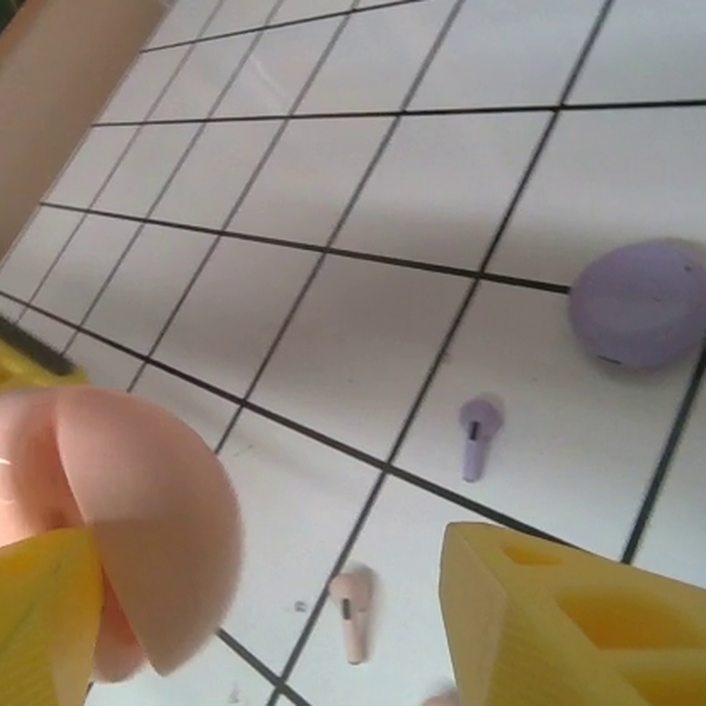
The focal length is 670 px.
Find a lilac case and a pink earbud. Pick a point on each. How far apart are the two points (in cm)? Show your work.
Lilac case: pixel (647, 305), depth ≈ 24.2 cm
Pink earbud: pixel (351, 609), depth ≈ 26.2 cm
Difference across the image ≈ 15.9 cm
Depth difference = 26.2 - 24.2 = 2.0 cm
Distance = sqrt(difference across the image^2 + depth difference^2) = sqrt(15.9^2 + 2.0^2) = 16.0 cm
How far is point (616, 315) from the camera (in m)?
0.248
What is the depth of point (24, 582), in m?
0.074
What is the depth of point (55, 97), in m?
0.743
